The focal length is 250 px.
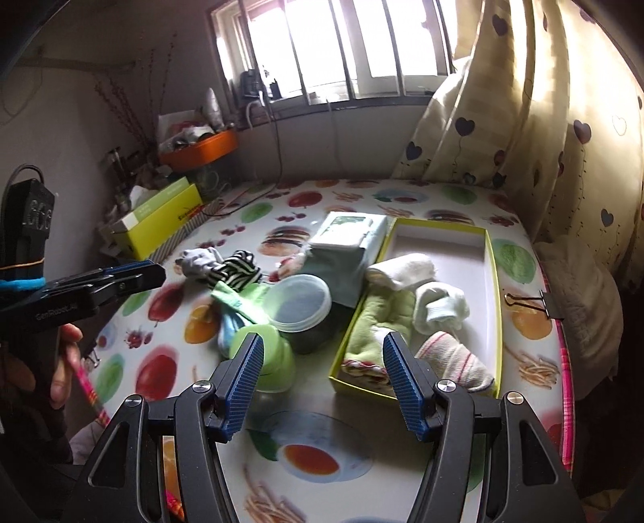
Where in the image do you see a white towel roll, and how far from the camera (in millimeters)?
[403, 268], 270 millimeters

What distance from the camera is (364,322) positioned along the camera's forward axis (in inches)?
9.24

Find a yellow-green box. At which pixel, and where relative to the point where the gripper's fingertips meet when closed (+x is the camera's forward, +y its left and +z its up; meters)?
(493, 282), offset (0.118, -0.207, 0.026)

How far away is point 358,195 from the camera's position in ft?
1.809

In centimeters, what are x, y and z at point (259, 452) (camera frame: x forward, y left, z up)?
(18.3, 5.9, -16.9)

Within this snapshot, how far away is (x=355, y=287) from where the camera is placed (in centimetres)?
27.4

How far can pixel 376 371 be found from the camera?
0.639ft

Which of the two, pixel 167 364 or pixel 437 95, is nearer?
pixel 167 364

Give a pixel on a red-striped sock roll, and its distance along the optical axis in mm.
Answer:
[455, 360], 173 mm

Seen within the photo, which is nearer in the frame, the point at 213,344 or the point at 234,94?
the point at 213,344

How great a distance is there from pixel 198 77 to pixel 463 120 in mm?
859

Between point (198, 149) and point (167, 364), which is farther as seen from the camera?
point (198, 149)

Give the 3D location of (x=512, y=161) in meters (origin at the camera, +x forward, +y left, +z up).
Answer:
(0.421, -0.462, 0.273)

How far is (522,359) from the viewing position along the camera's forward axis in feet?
0.624

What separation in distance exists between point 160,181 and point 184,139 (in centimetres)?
19.9

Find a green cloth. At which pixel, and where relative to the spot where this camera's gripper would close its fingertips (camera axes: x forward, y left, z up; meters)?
(378, 318), offset (0.110, -0.056, -0.008)

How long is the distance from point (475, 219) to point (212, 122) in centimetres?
83.7

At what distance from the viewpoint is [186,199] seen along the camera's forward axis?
0.638 meters

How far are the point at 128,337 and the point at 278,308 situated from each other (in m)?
0.326

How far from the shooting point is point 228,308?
301 mm

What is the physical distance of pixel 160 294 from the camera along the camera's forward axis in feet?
1.340

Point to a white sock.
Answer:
(441,308)

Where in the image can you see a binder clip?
[553, 305]
